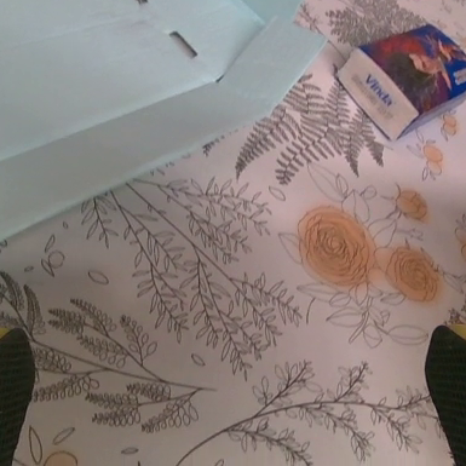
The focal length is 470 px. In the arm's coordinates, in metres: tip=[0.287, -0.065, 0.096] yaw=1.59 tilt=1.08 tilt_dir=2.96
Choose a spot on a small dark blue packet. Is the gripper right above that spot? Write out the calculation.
Small dark blue packet: pixel (409, 80)
Where the gripper would land: (146, 407)
Offset right in the image ≈ 0.122 m
Offset up in the image ≈ 0.159 m
Image right, in the arm's axes = (cos(yaw), sin(yaw)) = (cos(1.59), sin(1.59)) = (-0.019, 1.000)
Image up, in the arm's axes = (-sin(yaw), cos(yaw)) = (-1.000, -0.019)
Move = offset right × image right + offset up × image up = 0.122 × (-0.019, 1.000) + 0.159 × (-1.000, -0.019) = (-0.161, 0.119) m
Target = tip + move = (0.287, -0.065) + (-0.161, 0.119) = (0.126, 0.054) m
Distance to move = √((-0.161)² + 0.119²) = 0.200 m
Lined up (within 0.02 m)? 0.200 ≥ 0.02, so no
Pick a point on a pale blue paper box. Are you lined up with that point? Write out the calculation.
Pale blue paper box: pixel (12, 67)
Where the gripper would land: (146, 407)
Offset right in the image ≈ -0.072 m
Offset up in the image ≈ 0.133 m
Image right, in the arm's axes = (cos(yaw), sin(yaw)) = (cos(1.59), sin(1.59)) = (-0.019, 1.000)
Image up, in the arm's axes = (-sin(yaw), cos(yaw)) = (-1.000, -0.019)
Move = offset right × image right + offset up × image up = -0.072 × (-0.019, 1.000) + 0.133 × (-1.000, -0.019) = (-0.132, -0.075) m
Target = tip + move = (0.287, -0.065) + (-0.132, -0.075) = (0.155, -0.140) m
Distance to move = √((-0.132)² + (-0.075)²) = 0.152 m
Lined up (within 0.02 m)? 0.152 ≥ 0.02, so no
